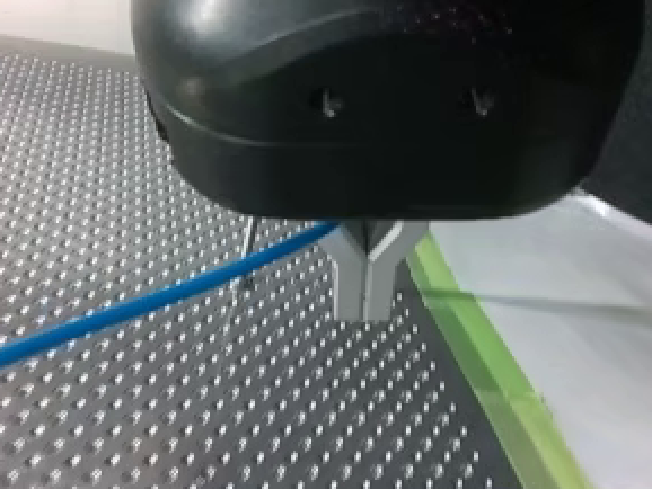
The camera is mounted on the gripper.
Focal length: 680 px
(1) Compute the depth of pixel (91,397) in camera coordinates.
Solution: Around 39 cm.
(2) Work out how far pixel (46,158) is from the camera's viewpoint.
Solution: Around 61 cm.
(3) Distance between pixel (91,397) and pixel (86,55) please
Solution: Approximately 57 cm.
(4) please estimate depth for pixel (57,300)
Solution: 46 cm or so.
